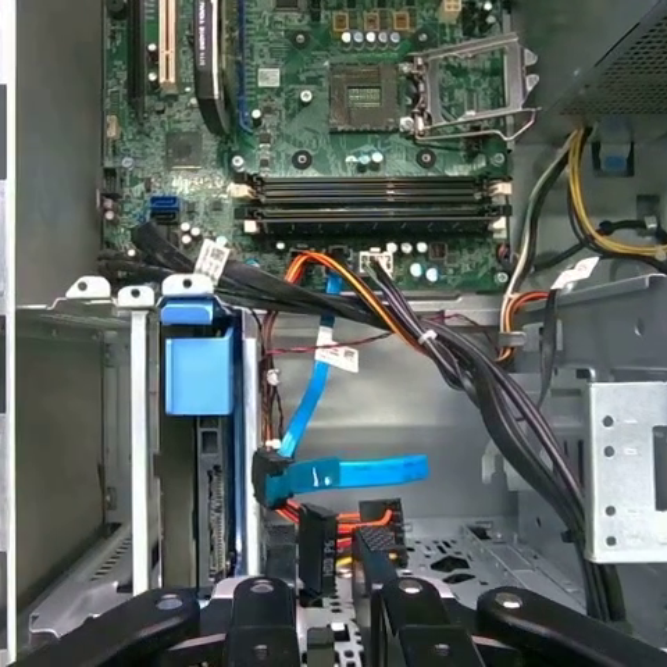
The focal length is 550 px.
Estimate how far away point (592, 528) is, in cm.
18.5
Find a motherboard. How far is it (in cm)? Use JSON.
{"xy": [277, 128], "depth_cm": 33.5}
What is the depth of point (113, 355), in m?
0.344
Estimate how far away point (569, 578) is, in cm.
27.0
